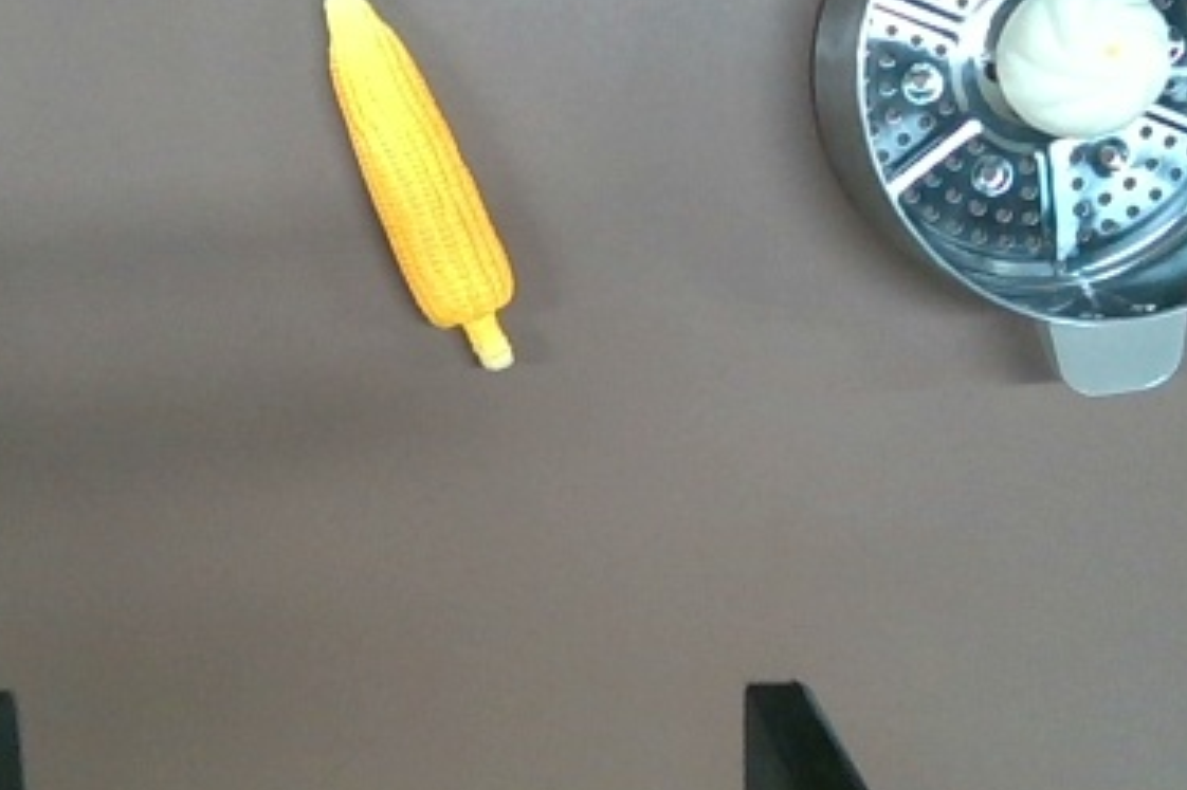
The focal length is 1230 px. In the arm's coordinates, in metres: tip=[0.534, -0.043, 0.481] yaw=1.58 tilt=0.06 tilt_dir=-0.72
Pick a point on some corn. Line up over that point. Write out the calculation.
Corn: pixel (442, 239)
Spot straight below the gripper: (474, 234)
Gap right in the picture ≈ -0.015 m
Gap up in the picture ≈ -0.002 m
Picture right, in the arm's axes = (cos(yaw), sin(yaw)) = (cos(1.58), sin(1.58)) = (-0.009, 1.000)
Picture up, in the arm's axes = (-sin(yaw), cos(yaw)) = (-1.000, -0.009)
Move = gap right × picture right + gap up × picture up = -0.015 × (-0.009, 1.000) + (-0.002) × (-1.000, -0.009) = (0.002, -0.015) m
Goal = tip + move = (0.534, -0.043) + (0.002, -0.015) = (0.536, -0.058) m
Distance to move = √(0.002² + (-0.015)²) = 0.015 m
Lined up before moving (within 0.02 m)? 0.015 < 0.02, so yes
